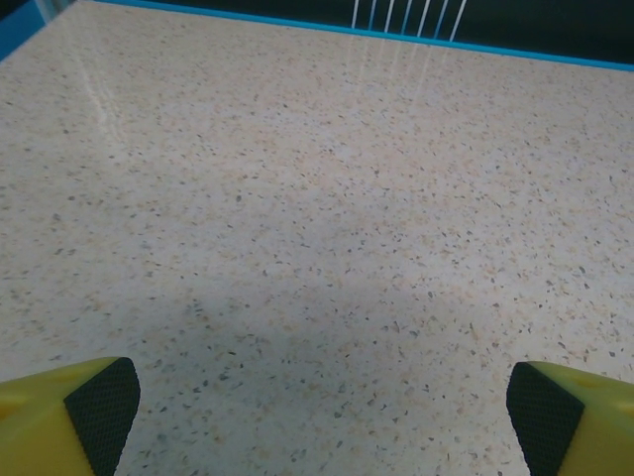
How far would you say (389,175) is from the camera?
266 mm

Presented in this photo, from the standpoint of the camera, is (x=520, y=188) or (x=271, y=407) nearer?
(x=271, y=407)

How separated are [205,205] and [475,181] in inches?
7.19

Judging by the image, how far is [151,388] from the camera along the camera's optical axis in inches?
6.61

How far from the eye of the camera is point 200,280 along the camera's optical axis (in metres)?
0.20

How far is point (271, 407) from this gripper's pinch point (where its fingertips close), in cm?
8.7

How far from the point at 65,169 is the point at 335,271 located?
0.610 feet

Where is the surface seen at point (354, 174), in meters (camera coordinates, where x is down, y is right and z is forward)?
(-0.043, 0.025, 0.264)

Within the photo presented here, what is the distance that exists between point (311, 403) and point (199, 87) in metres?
0.26

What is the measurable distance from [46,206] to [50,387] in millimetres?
193

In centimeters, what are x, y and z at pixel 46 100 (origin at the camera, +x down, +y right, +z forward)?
(-10.3, -20.4, 28.8)

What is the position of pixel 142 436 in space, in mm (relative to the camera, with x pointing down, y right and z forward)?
(81, -71, 156)

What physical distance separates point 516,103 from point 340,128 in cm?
16.8

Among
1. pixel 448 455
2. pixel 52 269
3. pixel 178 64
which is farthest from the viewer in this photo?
pixel 178 64

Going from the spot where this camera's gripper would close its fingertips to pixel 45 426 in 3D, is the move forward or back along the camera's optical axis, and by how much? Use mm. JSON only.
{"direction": "back", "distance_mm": 29}

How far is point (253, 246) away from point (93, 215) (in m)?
0.10

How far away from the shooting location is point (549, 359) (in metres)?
0.19

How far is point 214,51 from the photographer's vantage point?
35.3 centimetres

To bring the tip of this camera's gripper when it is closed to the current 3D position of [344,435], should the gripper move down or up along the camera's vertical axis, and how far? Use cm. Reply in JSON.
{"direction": "down", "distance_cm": 5.0}

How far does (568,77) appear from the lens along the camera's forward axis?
375mm

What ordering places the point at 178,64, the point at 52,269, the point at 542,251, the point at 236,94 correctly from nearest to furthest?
the point at 52,269 < the point at 542,251 < the point at 236,94 < the point at 178,64

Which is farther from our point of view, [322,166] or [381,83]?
[381,83]

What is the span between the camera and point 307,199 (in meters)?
0.24

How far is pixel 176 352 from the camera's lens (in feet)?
0.59

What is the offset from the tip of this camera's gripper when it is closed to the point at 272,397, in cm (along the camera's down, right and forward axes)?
(3.6, -2.1, 7.7)

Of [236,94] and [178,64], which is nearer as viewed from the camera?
[236,94]

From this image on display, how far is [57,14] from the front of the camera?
15.19 inches
